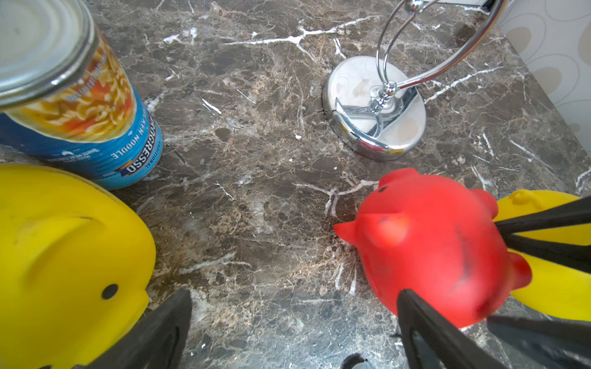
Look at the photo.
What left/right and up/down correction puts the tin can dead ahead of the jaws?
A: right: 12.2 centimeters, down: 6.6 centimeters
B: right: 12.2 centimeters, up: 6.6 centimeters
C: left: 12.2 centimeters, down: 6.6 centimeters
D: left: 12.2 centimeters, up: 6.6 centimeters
D

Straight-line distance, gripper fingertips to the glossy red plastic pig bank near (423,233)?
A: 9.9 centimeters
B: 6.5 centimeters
A

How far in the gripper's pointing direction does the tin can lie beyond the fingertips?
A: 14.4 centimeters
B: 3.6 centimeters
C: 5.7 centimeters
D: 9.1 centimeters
C

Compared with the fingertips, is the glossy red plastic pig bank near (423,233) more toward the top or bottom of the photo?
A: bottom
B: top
B

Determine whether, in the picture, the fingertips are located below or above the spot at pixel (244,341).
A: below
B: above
B

